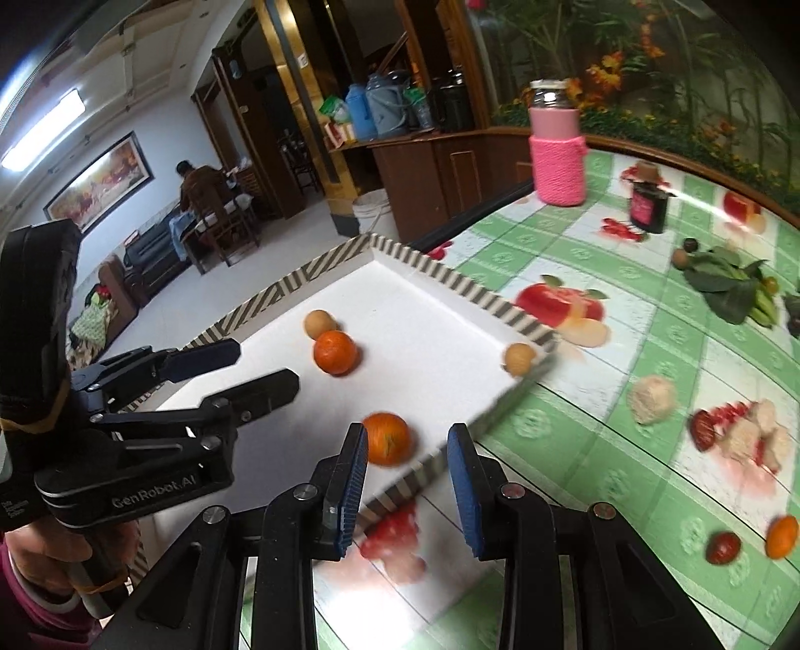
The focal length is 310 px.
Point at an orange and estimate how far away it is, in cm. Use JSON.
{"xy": [334, 348], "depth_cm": 21.7}
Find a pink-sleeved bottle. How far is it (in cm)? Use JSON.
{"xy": [559, 150], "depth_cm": 29.6}
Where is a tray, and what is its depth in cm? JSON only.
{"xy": [431, 335], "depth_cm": 24.0}
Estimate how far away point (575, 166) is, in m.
0.31
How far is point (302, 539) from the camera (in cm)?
6.2
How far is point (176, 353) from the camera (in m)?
0.15
